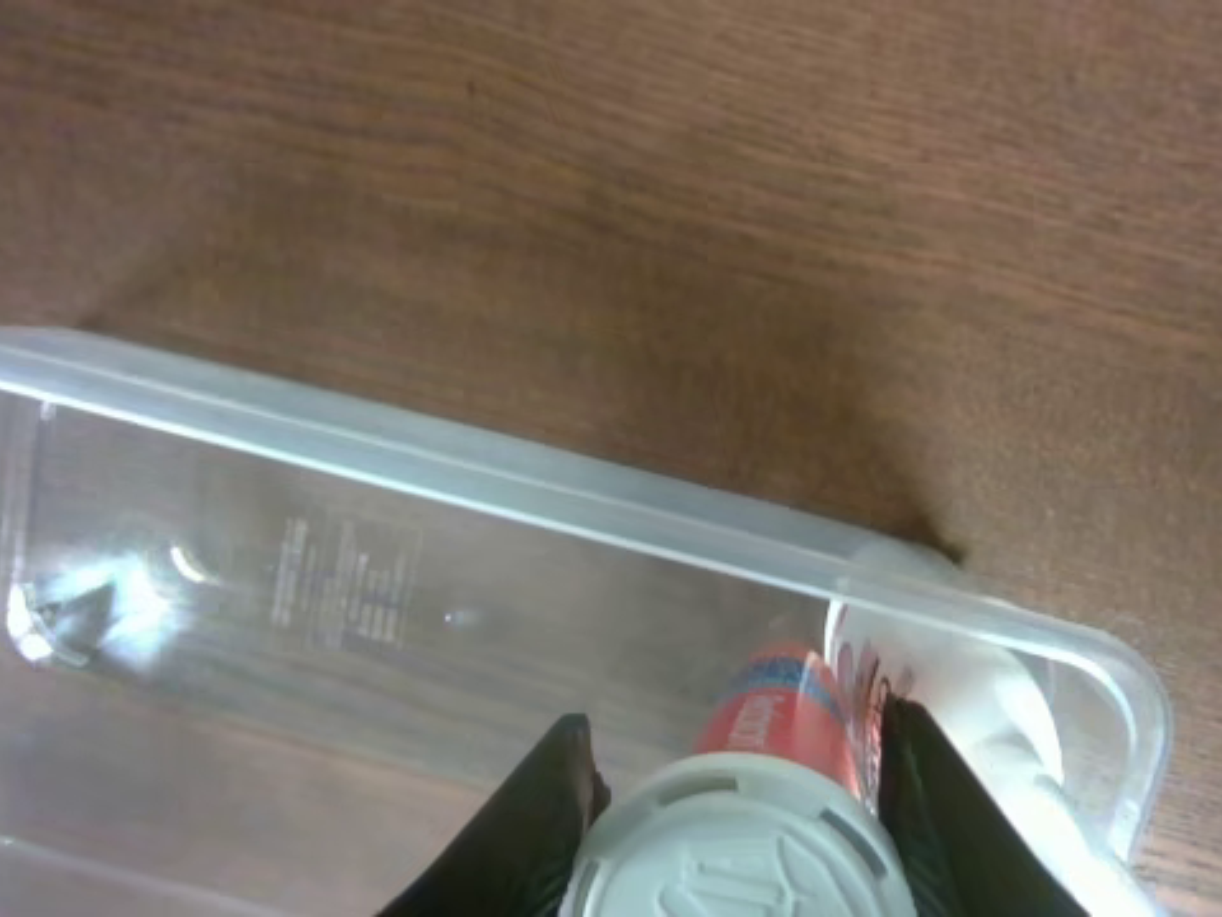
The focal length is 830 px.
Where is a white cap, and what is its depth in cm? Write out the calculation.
Location: (739, 839)
Opposite edges: (589, 834), (884, 834)
Apparent size = 884 - 589 = 295 px
Physical size ≈ 2.8 cm
Depth = focal length × physical size / apparent size = 830 × 2.8 / 295 = 7.9 cm
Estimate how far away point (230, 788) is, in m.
0.273
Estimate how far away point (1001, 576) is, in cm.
25.2
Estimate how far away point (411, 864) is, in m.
0.274
